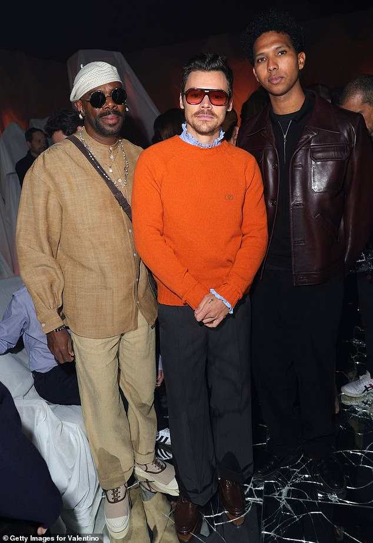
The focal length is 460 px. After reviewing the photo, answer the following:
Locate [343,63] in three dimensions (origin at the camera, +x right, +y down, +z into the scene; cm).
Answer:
(239, -318, 702)

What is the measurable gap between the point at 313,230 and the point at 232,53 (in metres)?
6.26

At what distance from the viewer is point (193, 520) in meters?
2.04

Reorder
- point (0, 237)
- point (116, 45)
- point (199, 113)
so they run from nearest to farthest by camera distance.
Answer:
point (199, 113) < point (0, 237) < point (116, 45)

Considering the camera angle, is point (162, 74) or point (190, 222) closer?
point (190, 222)

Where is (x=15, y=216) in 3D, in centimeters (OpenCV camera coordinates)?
(-205, -66, 551)

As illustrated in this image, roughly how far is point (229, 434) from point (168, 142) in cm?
130

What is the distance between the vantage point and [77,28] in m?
6.23

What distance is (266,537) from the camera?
1.99 metres

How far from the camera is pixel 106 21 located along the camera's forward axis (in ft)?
20.5

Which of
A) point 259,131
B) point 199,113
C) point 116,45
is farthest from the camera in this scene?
point 116,45

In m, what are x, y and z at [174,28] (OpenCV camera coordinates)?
(-0.18, -3.67, 6.95)

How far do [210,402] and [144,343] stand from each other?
16.0 inches

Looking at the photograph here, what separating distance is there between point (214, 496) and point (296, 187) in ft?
4.99

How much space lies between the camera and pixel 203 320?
1826mm

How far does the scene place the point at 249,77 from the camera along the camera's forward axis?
736cm

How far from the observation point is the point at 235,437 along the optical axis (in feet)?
6.79

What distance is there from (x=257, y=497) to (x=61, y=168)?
1.76 m

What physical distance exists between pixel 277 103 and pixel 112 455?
178 centimetres

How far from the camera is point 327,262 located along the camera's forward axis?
206 centimetres

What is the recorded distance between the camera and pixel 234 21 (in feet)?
22.4

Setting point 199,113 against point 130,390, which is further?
point 130,390
